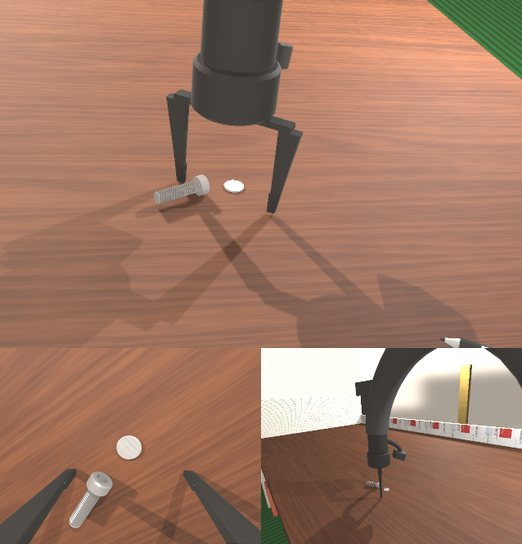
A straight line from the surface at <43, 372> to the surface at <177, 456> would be 11 cm long.
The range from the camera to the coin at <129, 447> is 12 cm.
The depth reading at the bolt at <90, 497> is 12 cm.
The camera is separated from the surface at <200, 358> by 10 cm.
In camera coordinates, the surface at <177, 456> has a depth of 12 cm.
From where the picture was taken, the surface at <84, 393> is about 10 cm away.
